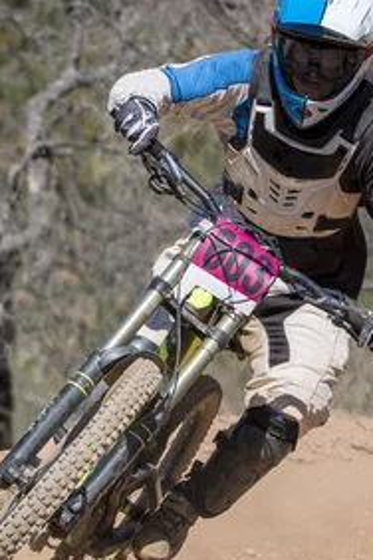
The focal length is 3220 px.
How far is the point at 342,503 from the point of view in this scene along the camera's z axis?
1636 centimetres

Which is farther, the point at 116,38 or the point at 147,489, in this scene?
the point at 116,38

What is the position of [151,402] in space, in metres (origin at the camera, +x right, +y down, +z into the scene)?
(-0.12, 0.43, 11.28)

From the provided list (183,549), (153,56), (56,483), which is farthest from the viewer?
(153,56)

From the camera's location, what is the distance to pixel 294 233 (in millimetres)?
12275

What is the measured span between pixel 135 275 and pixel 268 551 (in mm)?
14171

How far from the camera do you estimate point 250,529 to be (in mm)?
15992

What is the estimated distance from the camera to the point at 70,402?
35.3 feet

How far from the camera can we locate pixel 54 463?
34.9 ft

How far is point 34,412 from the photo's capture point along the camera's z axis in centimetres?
3279

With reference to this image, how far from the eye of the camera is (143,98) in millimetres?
11601

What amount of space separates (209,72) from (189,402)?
1.23 metres

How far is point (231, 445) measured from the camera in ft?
39.6

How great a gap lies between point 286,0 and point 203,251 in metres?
0.93

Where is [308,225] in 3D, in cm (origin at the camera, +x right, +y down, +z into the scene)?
(46, -21, 1219)

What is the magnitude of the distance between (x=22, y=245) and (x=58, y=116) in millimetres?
3146

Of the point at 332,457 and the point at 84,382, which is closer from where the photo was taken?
the point at 84,382

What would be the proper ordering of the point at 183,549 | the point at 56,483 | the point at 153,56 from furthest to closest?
the point at 153,56 > the point at 183,549 > the point at 56,483

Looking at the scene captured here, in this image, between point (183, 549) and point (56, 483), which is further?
point (183, 549)

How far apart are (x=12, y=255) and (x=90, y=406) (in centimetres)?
1752

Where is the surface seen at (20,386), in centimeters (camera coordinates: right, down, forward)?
(-169, 108, 3293)

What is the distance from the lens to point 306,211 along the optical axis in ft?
39.6

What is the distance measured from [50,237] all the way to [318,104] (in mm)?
18447
